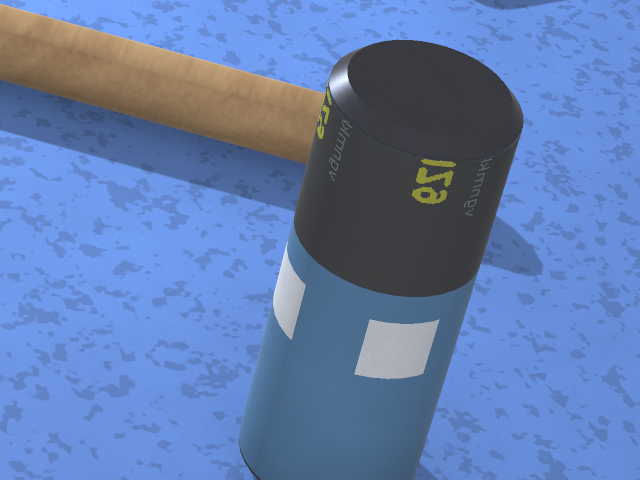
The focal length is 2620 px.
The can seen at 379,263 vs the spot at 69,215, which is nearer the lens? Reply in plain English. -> It looks like the can seen at 379,263 is nearer.
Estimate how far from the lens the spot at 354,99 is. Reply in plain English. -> The spot at 354,99 sits about 0.682 meters away.
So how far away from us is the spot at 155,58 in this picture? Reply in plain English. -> Approximately 0.879 meters.
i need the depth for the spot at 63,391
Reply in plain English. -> That's 0.772 meters.
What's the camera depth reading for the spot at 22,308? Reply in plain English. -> About 0.799 meters from the camera.
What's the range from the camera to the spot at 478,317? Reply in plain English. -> 0.844 meters or so.
